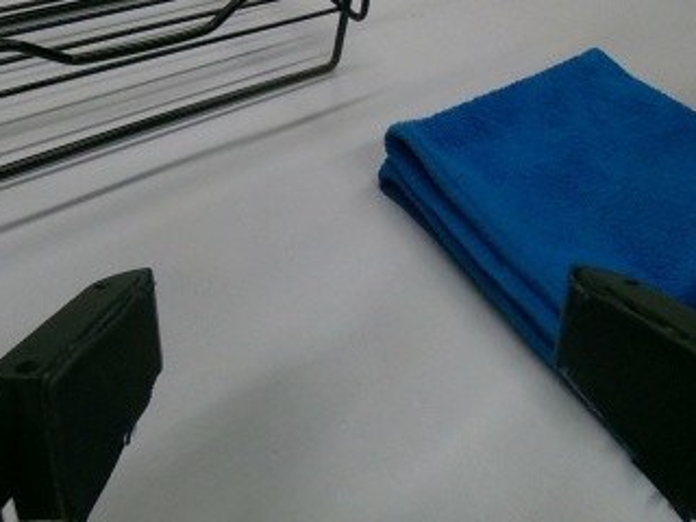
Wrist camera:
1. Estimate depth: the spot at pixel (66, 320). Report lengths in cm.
7.0cm.
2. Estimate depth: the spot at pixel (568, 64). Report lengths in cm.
23.7cm.
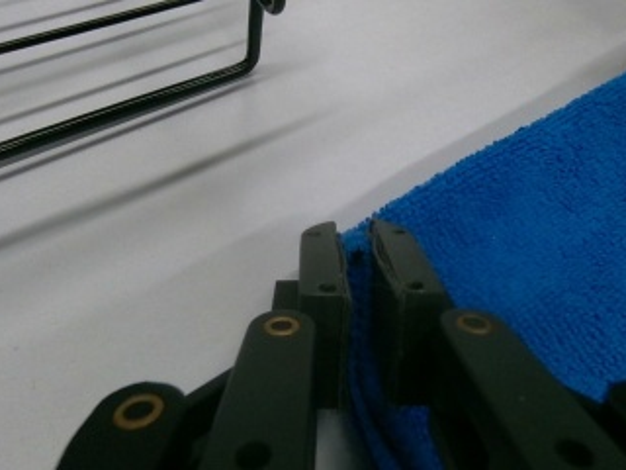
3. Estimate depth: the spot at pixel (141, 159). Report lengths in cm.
12.2cm.
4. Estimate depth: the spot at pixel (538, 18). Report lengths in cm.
17.7cm.
